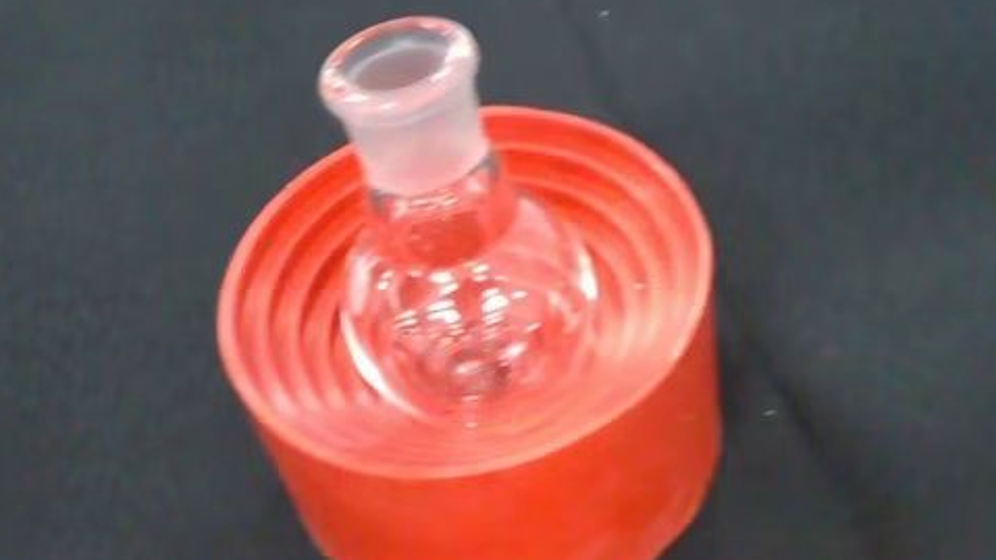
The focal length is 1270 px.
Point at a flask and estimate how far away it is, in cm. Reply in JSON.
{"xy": [468, 288], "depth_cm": 23.3}
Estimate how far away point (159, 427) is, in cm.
29.2
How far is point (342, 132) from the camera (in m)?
0.347
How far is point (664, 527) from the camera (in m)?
0.244
